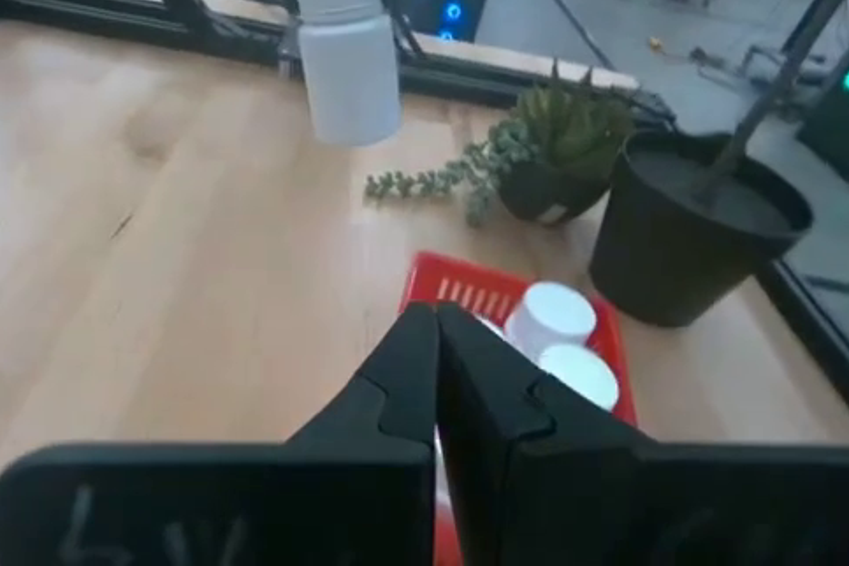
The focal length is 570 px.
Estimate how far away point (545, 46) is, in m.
3.264
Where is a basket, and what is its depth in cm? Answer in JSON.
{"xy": [449, 278], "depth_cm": 31.8}
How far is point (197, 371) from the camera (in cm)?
29.7
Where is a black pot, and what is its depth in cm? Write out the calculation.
Pixel: (679, 252)
Opposite edges: (613, 174), (744, 277)
Size in the image = sqrt((744 - 613)**2 + (277 - 174)**2) = 167 px
Physical size ~ 10.0 cm
Distance from the camera = focal length * physical size / size in the image = 570 * 10.0 / 167 = 34.1 cm
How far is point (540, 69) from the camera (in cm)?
73.0
